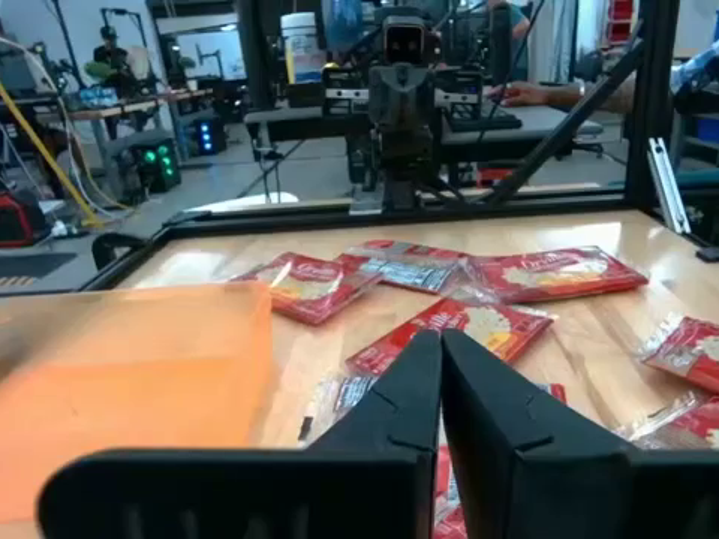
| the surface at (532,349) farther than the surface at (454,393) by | 30.9 centimeters |
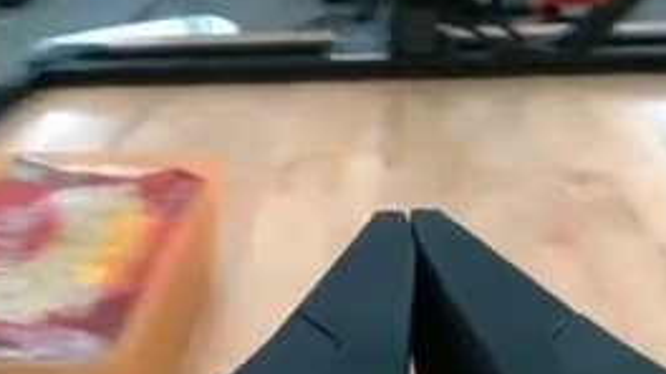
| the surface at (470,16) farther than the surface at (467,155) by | 15.6 centimeters |
